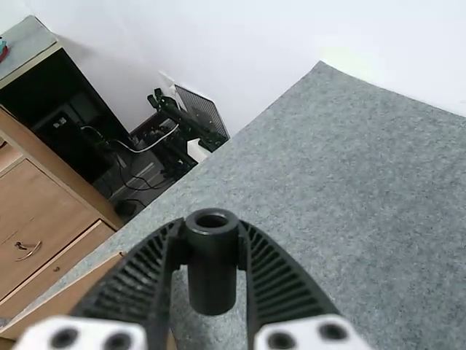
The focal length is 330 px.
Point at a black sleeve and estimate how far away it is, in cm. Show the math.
Location: (212, 263)
Edge pixels: (187, 260), (238, 263)
Size in pixels = √((238 − 187)² + (263 − 260)²) = 51 px
Actual size ≈ 1.9 cm
Distance = focal length × actual size ÷ size in pixels = 330 × 1.9 ÷ 51 = 12.3 cm
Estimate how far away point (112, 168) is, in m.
1.641
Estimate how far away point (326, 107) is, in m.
0.514
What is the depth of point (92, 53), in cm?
128.5
